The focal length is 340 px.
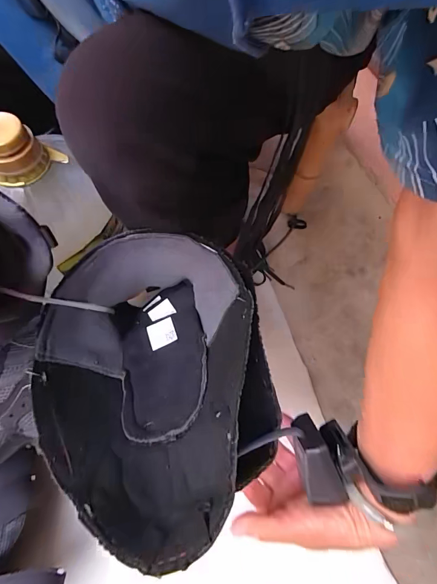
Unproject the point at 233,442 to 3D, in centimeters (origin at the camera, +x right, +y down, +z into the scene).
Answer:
(0.8, 8.4, 20.1)

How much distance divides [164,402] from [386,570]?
46.2cm

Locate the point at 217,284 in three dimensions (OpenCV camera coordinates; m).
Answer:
(-0.001, -0.009, 0.306)

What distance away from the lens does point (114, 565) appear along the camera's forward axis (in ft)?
1.61

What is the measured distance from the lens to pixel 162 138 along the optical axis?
0.672ft

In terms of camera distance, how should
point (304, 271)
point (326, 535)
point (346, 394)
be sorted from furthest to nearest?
point (304, 271) → point (346, 394) → point (326, 535)

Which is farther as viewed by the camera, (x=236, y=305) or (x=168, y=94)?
(x=236, y=305)

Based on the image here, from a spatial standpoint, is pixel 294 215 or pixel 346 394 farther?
pixel 294 215

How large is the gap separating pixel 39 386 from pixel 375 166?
2.396 ft

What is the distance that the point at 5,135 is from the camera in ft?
0.92

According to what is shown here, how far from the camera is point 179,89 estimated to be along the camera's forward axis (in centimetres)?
19.3

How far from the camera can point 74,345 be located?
0.979 ft

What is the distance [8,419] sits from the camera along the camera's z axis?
37.0 cm

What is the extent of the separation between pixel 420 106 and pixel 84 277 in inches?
10.58

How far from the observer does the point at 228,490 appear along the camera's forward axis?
195 mm

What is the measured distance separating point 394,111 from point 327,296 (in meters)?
0.51

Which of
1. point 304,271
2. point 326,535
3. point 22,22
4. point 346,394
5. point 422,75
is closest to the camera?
point 422,75

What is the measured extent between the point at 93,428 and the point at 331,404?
0.42m

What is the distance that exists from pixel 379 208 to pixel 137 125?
649mm

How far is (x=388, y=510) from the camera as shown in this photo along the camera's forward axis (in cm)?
25.2

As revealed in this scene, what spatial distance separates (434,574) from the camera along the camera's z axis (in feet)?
1.63

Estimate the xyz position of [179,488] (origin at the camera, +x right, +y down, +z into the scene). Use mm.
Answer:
(-26, 125, 233)

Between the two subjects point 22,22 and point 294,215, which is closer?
point 22,22
